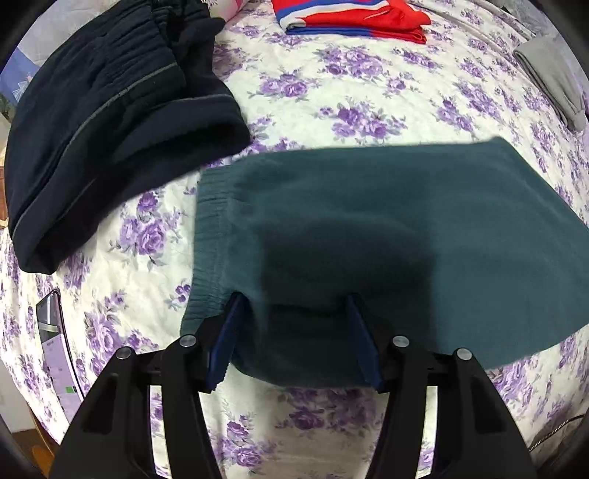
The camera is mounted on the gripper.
[request] Work out how far the point at (x=322, y=193) is from the point at (x=458, y=229). Report lengths in centimeters. Tell me briefly.
[reply] Close to 9.4cm.
[request] distance between the point at (x=150, y=272) and the point at (x=241, y=361)? Report lengths in centimeters. Tell me briefly.
[reply] Around 7.7cm, point to point.
[request] What's nearer the camera in this picture, the purple-flowered bedsheet at (x=361, y=92) or the point at (x=389, y=232)? Tell me briefly.
[reply] the point at (x=389, y=232)
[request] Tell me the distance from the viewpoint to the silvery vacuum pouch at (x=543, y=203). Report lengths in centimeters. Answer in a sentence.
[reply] No silvery vacuum pouch in view, so I can't say.
[request] Where in the image can you see the dark teal pants?
[reply] (x=387, y=228)
